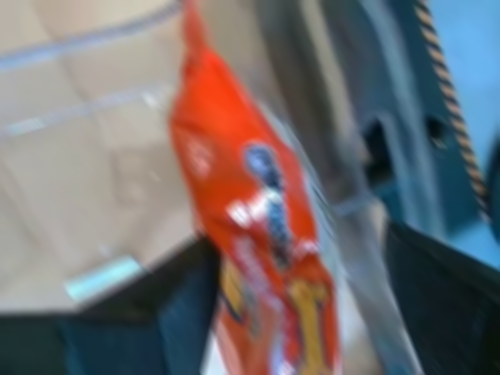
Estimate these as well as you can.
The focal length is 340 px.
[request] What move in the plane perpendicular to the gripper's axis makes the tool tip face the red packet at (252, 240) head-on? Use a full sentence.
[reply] The move is 14 millimetres to the left and 12 millimetres up.
